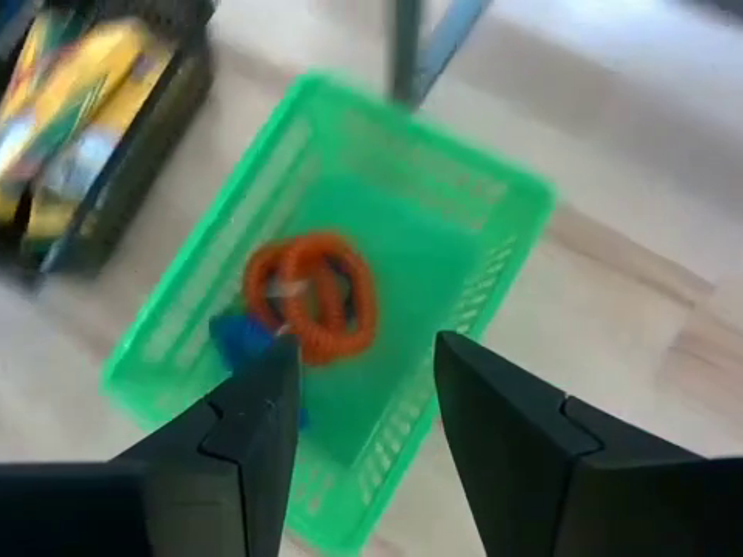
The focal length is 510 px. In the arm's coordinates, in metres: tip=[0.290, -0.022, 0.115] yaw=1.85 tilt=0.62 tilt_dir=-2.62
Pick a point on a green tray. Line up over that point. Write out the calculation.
Green tray: at (352, 170)
Where the gripper would land: (400, 381)
Offset right in the picture ≈ -0.020 m
Offset up in the picture ≈ 0.101 m
Picture right, in the arm's axes = (cos(yaw), sin(yaw)) = (cos(1.85), sin(1.85)) = (-0.276, 0.961)
Picture up, in the arm's axes = (-sin(yaw), cos(yaw)) = (-0.961, -0.276)
Move = offset right × picture right + offset up × picture up = -0.020 × (-0.276, 0.961) + 0.101 × (-0.961, -0.276) = (-0.092, -0.047) m
Goal = tip + move = (0.290, -0.022) + (-0.092, -0.047) = (0.198, -0.069) m
Length of the move = √((-0.092)² + (-0.047)²) = 0.103 m
Lined up to begin with (within 0.02 m)? 0.103 ≥ 0.02, so no
